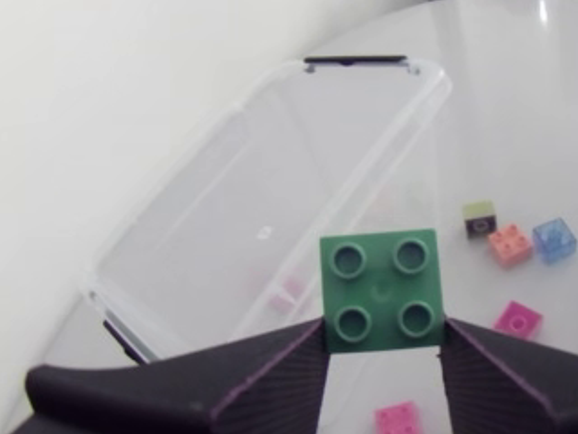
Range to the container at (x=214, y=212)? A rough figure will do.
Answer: 15 inches.
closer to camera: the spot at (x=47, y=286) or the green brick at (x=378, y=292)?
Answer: The green brick at (x=378, y=292) is closer.
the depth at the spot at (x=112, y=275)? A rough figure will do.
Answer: Roughly 12 inches from the viewpoint.
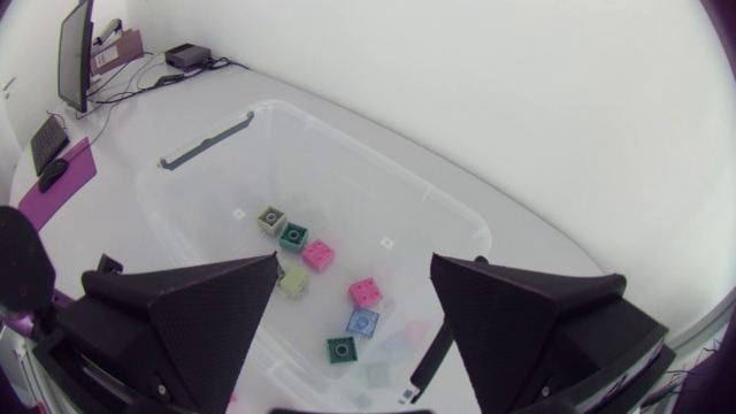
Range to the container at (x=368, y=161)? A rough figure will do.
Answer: 10 inches.
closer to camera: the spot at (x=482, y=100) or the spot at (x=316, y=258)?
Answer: The spot at (x=316, y=258) is closer.
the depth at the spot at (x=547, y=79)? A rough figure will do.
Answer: Roughly 13 inches from the viewpoint.
